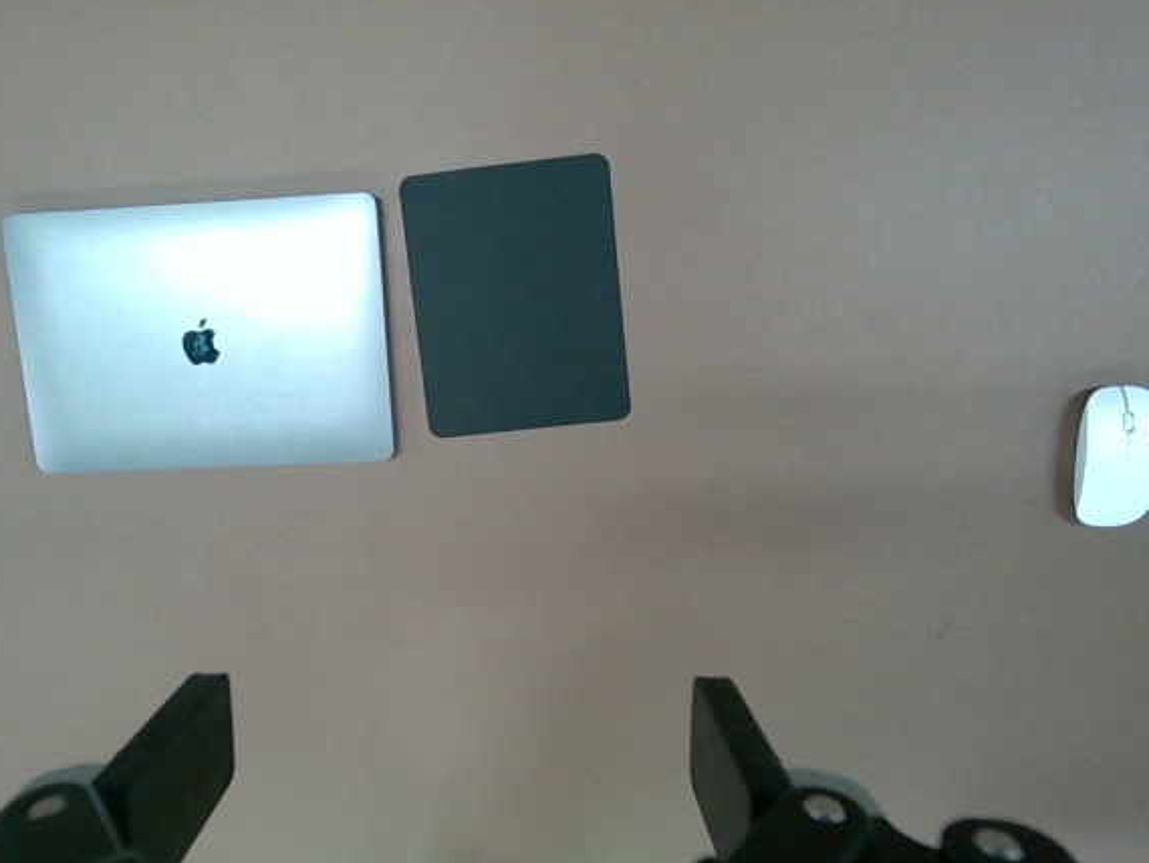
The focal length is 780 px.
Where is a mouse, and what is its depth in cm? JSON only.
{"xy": [1109, 454], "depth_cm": 59.9}
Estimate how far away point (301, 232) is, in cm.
60.8
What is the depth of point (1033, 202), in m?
0.59
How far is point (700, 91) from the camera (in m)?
0.59
